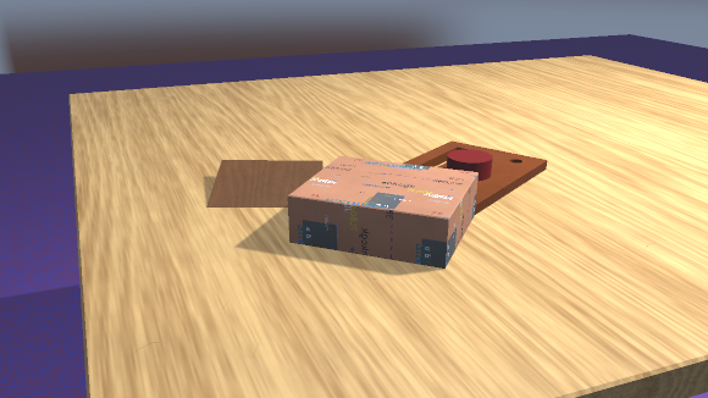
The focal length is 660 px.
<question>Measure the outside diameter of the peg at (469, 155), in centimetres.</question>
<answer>4</answer>
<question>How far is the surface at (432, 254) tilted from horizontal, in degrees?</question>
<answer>90</answer>
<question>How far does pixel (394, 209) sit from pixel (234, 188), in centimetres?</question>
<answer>20</answer>
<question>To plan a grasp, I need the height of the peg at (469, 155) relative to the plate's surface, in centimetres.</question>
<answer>2</answer>
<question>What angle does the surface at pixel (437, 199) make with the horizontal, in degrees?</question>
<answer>0</answer>
